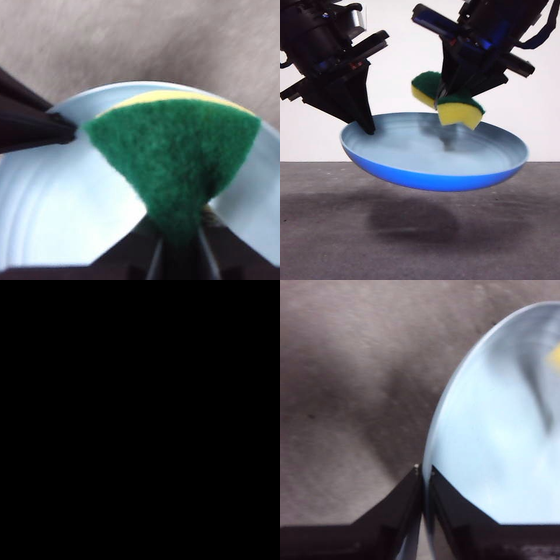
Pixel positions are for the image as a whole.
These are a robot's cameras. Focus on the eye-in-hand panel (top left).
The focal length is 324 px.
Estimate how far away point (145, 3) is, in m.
0.362
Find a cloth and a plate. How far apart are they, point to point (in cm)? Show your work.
Cloth: at (174, 156), depth ≈ 10.1 cm
Plate: at (50, 213), depth ≈ 22.8 cm
Difference across the image ≈ 10.0 cm
Depth difference = 22.8 − 10.1 = 12.7 cm
Total distance = √(difference across the image² + depth difference²) = √(10.0² + 12.7²) = 16.2 cm
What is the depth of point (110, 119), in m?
0.106
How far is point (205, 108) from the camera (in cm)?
10.7
